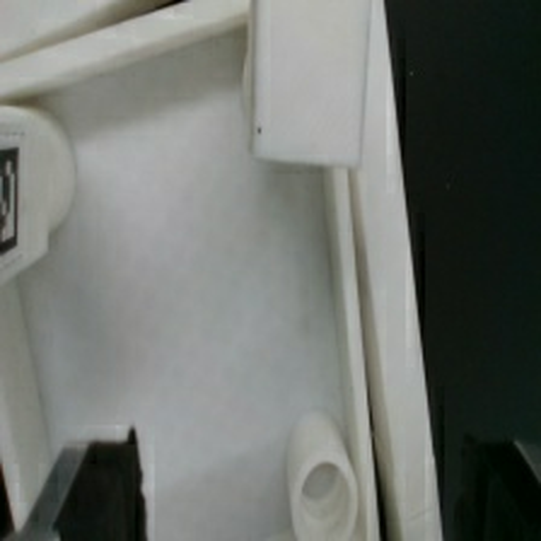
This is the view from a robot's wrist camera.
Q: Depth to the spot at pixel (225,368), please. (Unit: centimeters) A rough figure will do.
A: roughly 20 centimeters
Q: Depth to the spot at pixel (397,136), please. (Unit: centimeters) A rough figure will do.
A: roughly 17 centimeters
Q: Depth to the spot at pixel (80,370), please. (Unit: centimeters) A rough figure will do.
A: roughly 19 centimeters
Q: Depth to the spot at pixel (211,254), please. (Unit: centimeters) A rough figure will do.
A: roughly 20 centimeters
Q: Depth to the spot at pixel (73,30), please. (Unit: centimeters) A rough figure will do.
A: roughly 16 centimeters
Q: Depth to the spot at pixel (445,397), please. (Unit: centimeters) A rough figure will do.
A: roughly 22 centimeters
